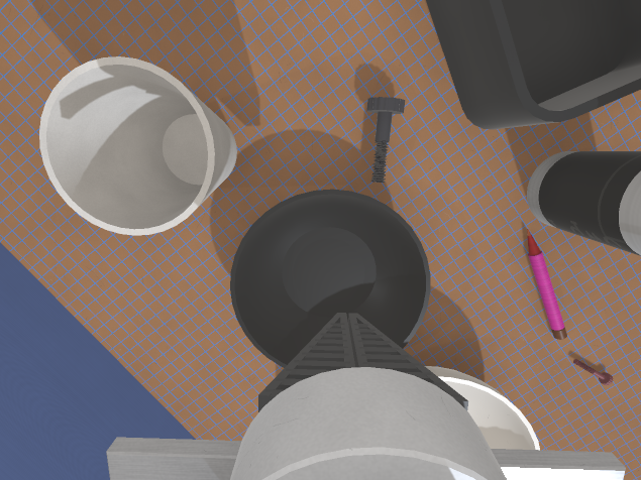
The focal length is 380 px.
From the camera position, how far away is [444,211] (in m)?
0.272

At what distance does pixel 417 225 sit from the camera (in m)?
0.275

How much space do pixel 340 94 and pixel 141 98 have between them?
0.123 m

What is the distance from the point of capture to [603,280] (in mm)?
285

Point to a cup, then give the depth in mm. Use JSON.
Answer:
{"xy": [132, 145], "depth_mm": 225}

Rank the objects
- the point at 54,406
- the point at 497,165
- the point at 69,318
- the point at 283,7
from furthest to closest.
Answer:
the point at 69,318 > the point at 54,406 > the point at 497,165 > the point at 283,7

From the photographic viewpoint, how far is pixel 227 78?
25.1 cm

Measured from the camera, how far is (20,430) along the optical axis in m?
0.523

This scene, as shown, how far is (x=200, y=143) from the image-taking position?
0.257 m

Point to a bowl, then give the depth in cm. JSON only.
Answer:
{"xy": [327, 271], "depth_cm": 27.9}

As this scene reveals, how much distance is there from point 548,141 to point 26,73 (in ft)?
1.166

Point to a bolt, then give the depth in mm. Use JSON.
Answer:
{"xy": [383, 130], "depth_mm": 243}

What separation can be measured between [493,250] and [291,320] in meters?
0.158

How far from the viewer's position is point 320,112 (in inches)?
10.09

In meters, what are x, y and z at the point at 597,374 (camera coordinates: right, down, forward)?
(0.217, 0.106, 0.296)

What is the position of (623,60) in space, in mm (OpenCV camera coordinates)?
(197, -117, 245)

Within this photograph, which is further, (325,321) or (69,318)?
(69,318)

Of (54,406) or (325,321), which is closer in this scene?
(325,321)

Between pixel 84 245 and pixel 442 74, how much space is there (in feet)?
0.921

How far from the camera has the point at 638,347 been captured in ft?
0.979

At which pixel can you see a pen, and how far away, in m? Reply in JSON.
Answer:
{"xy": [545, 288], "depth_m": 0.277}
